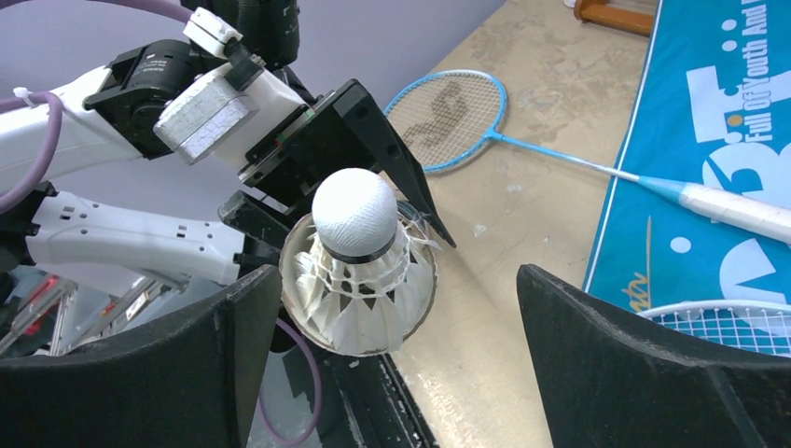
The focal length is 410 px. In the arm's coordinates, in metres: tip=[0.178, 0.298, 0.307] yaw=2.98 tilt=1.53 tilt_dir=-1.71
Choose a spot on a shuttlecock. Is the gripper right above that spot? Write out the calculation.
Shuttlecock: at (358, 265)
Spot straight below the gripper: (398, 271)
Error right in the picture ≈ -0.002 m
Error up in the picture ≈ -0.008 m
Picture right, in the arm's axes = (cos(yaw), sin(yaw)) = (cos(2.98), sin(2.98)) = (-0.987, 0.161)
Picture up, in the arm's axes = (-sin(yaw), cos(yaw)) = (-0.161, -0.987)
Move = error right × picture right + error up × picture up = -0.002 × (-0.987, 0.161) + (-0.008) × (-0.161, -0.987) = (0.003, 0.008) m
Goal = tip + move = (0.178, 0.298) + (0.003, 0.008) = (0.181, 0.306) m
Length of the move = √(0.003² + 0.008²) = 0.009 m
Lined up (within 0.02 m)? 0.009 < 0.02, so yes
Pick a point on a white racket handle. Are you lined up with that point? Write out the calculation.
White racket handle: at (731, 209)
Spot straight below the gripper: (398, 271)
Error right in the picture ≈ 0.173 m
Error up in the picture ≈ 0.141 m
Picture right, in the arm's axes = (cos(yaw), sin(yaw)) = (cos(2.98), sin(2.98)) = (-0.987, 0.161)
Picture up, in the arm's axes = (-sin(yaw), cos(yaw)) = (-0.161, -0.987)
Move = error right × picture right + error up × picture up = 0.173 × (-0.987, 0.161) + 0.141 × (-0.161, -0.987) = (-0.193, -0.111) m
Goal = tip + move = (0.178, 0.298) + (-0.193, -0.111) = (-0.015, 0.187) m
Length of the move = √((-0.193)² + (-0.111)²) = 0.223 m
Lined up (within 0.02 m)? 0.223 ≥ 0.02, so no
